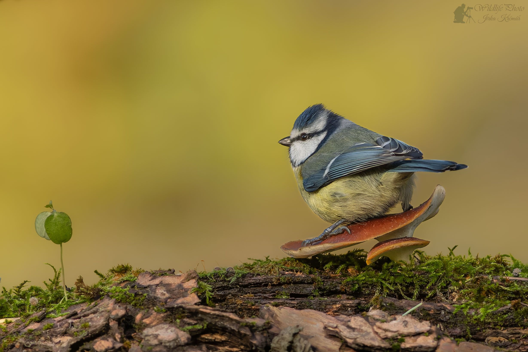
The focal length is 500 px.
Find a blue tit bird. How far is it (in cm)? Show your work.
Pixel: (351, 169)
Edges: (279, 142), (466, 167)
Apparent span = √((466 − 279)² + (167 − 142)²) = 189 px
Actual span ≈ 10.8 cm
Distance from the camera = focal length × actual span ÷ apparent span = 500 × 10.8 ÷ 189 = 28.6 cm
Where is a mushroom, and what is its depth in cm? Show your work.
Pixel: (372, 229)
Edges: (288, 254), (440, 203)
Apparent span = √((440 − 288)² + (254 − 203)²) = 160 px
Actual span ≈ 8.5 cm
Distance from the camera = focal length × actual span ÷ apparent span = 500 × 8.5 ÷ 160 = 26.6 cm
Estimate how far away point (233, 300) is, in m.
0.241
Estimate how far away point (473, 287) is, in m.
0.249
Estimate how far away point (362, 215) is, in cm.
28.1
